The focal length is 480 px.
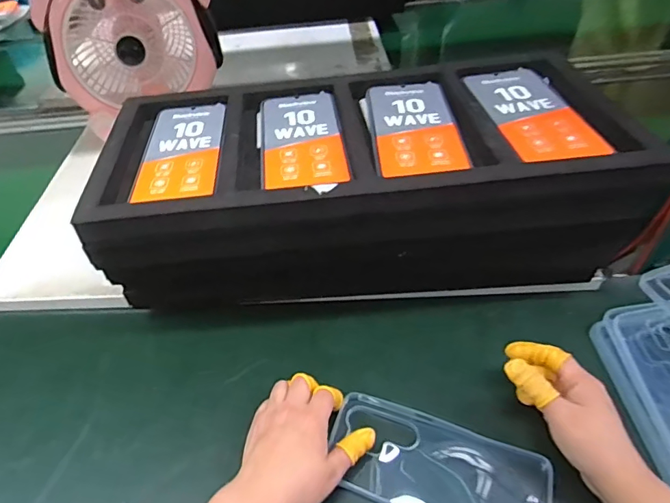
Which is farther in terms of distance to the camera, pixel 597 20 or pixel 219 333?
pixel 597 20

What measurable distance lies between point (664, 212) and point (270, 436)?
421 millimetres

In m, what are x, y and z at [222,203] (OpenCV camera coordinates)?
(-0.093, -0.039, 0.380)

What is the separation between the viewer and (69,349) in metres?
0.490

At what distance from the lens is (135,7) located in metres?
0.654

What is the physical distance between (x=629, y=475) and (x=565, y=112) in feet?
1.005

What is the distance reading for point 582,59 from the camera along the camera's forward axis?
96.7cm

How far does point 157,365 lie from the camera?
481mm

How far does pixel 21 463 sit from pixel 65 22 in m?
0.573

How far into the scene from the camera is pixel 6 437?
1.384 feet

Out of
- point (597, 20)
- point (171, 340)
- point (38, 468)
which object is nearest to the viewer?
point (38, 468)

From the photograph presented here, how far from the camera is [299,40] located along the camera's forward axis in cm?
103.7

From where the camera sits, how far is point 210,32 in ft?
2.293

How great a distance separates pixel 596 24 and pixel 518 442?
1695mm

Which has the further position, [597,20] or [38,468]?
[597,20]

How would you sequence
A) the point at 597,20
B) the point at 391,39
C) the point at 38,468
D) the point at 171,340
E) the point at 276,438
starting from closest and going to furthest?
the point at 276,438 → the point at 38,468 → the point at 171,340 → the point at 391,39 → the point at 597,20

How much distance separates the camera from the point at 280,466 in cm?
35.4

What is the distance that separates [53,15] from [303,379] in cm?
60.7

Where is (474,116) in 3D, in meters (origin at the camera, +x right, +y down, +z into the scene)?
(0.127, -0.126, 0.460)

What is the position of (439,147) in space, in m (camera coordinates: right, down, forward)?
(0.091, -0.093, 0.439)

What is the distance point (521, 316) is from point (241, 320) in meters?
0.299

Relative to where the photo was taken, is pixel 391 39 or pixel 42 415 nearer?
pixel 42 415

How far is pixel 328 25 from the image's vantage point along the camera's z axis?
1087 mm
